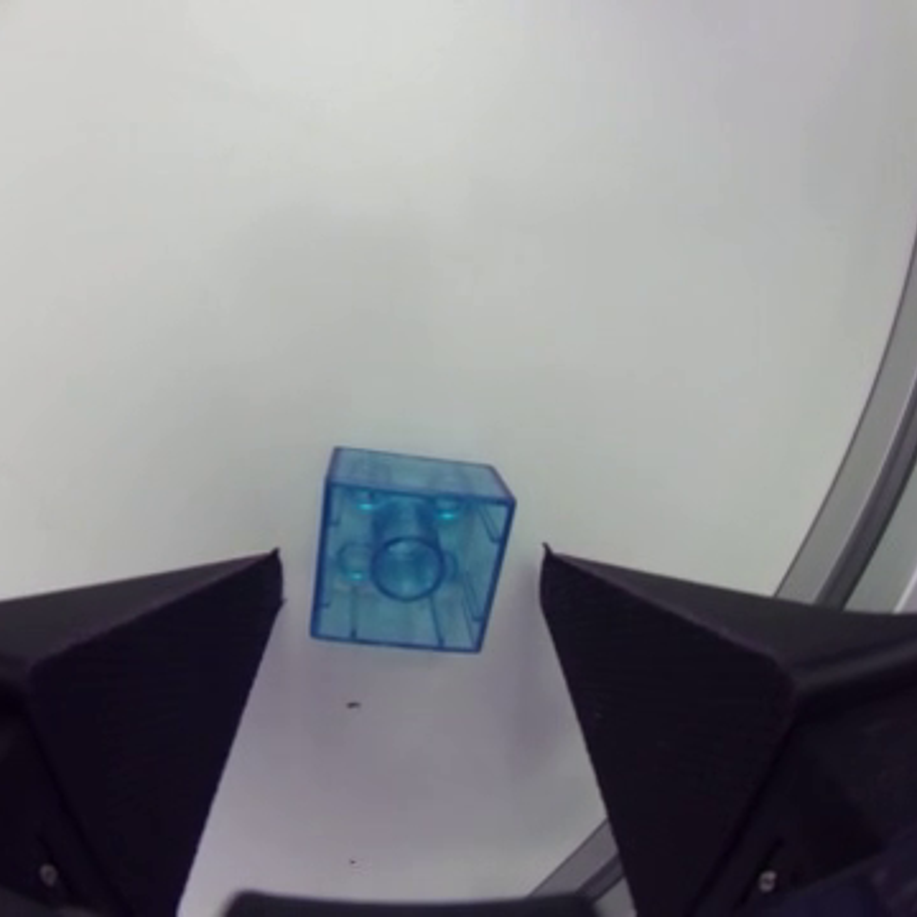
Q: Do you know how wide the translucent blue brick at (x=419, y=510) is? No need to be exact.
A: Roughly 0.03m.
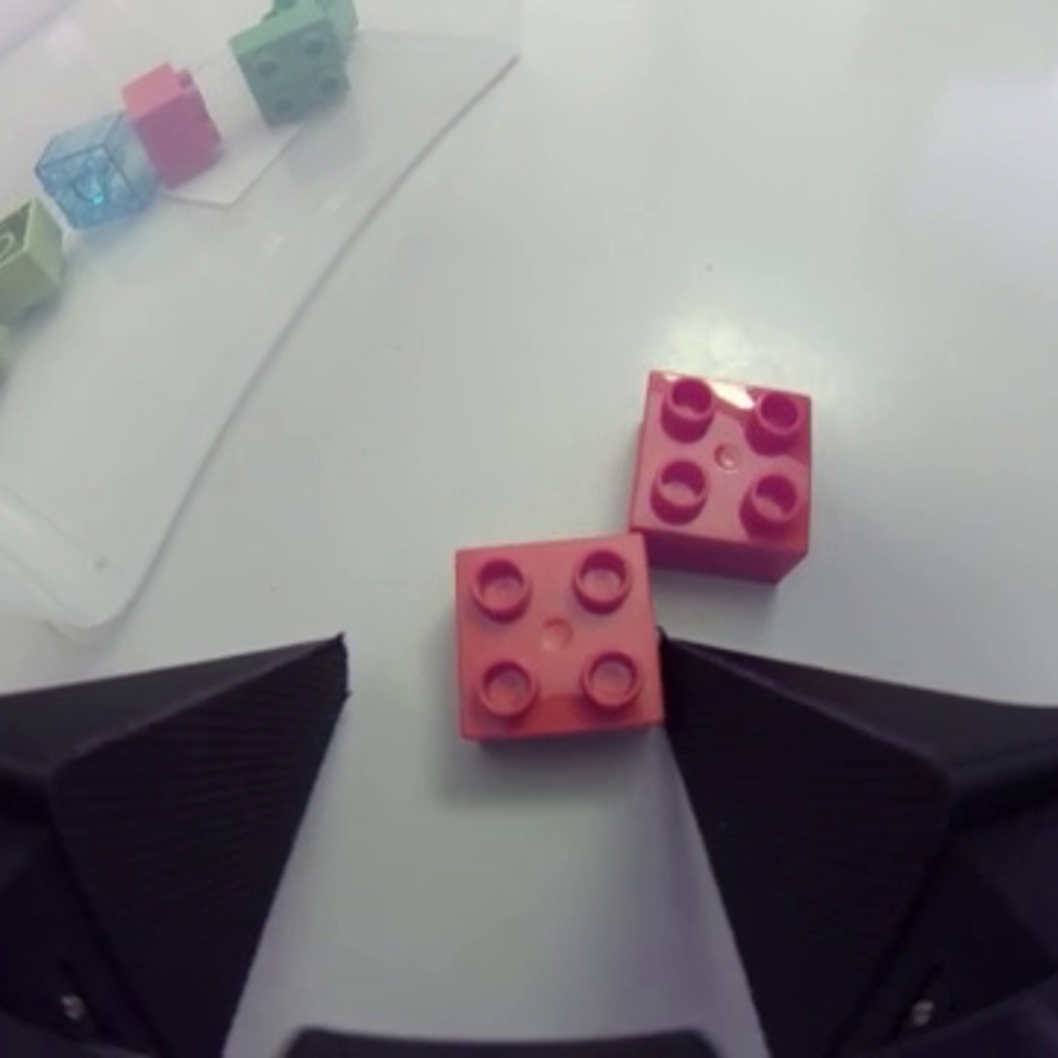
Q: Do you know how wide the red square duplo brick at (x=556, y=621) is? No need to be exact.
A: Roughly 0.03m.
